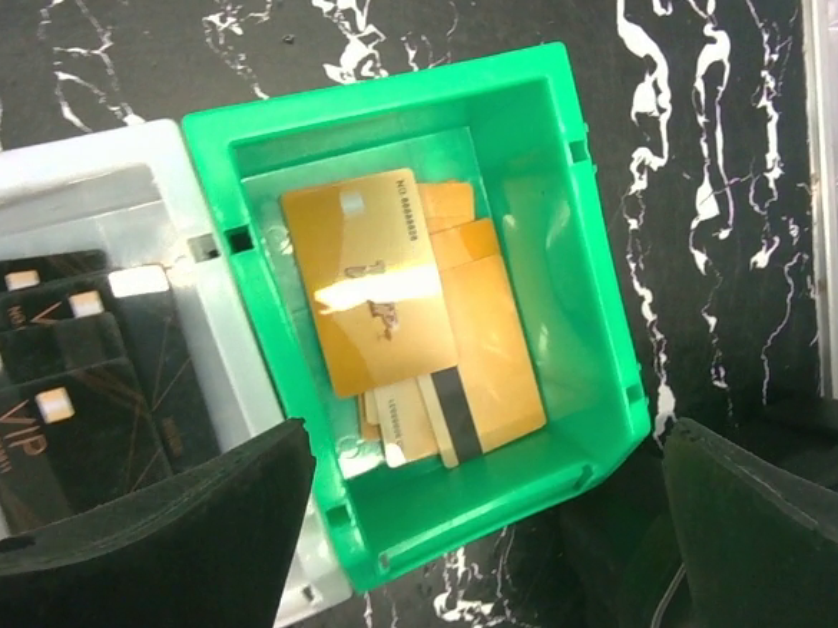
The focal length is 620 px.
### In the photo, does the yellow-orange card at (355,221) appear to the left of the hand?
Yes.

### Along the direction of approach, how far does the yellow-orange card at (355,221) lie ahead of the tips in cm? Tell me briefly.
Close to 12.0cm.

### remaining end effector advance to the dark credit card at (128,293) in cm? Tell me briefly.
Approximately 8.3cm.

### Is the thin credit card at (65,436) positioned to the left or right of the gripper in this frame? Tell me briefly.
left

